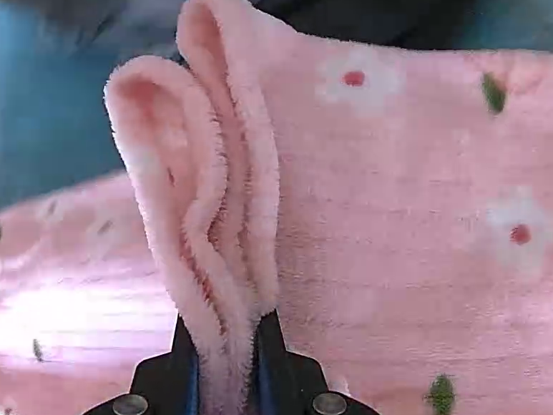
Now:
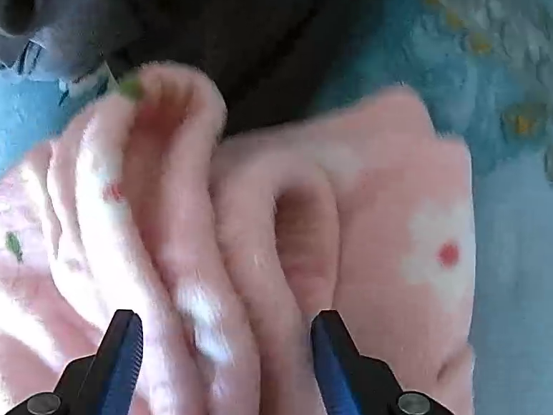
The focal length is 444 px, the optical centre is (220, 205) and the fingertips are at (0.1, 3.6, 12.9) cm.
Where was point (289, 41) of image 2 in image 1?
[402, 38]
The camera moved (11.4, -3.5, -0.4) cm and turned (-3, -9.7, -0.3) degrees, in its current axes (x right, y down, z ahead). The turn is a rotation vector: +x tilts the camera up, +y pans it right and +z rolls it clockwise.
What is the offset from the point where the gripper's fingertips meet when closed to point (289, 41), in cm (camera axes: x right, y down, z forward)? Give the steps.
In image 1: (402, 38)
Lens distortion: too large to triangulate
Depth ≈ 19.6 cm
Right of the camera ≈ 3.2 cm
Down from the camera ≈ -7.7 cm
Offset = (right, down, depth) - fingertips = (3.2, -7.7, 19.6) - (0.1, 3.6, 12.9) = (3.1, -11.3, 6.7) cm
Between the fingers? no
